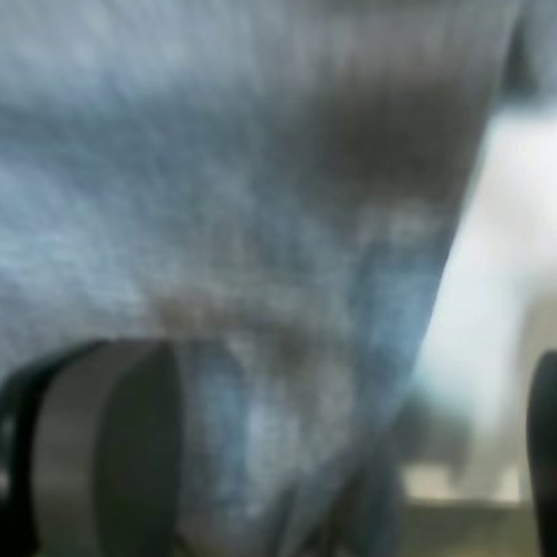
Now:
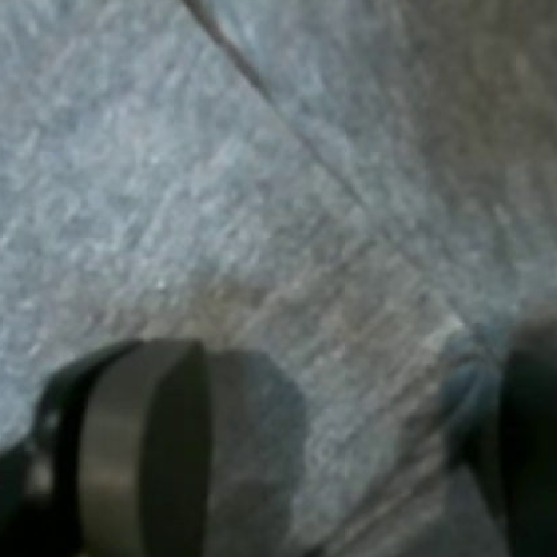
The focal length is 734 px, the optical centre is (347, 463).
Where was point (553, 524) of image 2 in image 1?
on the gripper
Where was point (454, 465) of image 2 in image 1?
moved
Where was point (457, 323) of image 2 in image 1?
moved
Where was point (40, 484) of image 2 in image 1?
on the gripper
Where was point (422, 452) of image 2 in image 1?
moved
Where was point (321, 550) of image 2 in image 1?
moved
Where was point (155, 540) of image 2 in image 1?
on the gripper
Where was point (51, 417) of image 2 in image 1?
on the gripper
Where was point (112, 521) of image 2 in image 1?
on the gripper
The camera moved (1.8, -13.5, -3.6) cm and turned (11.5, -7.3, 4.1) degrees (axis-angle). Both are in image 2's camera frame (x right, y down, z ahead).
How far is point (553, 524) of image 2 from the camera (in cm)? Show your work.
In image 1: it moves with the camera, so can't triangulate
Estimated depth ≈ 9.0 cm
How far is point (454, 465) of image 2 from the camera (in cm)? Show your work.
In image 1: it moved, so can't triangulate
Estimated depth ≈ 10.7 cm
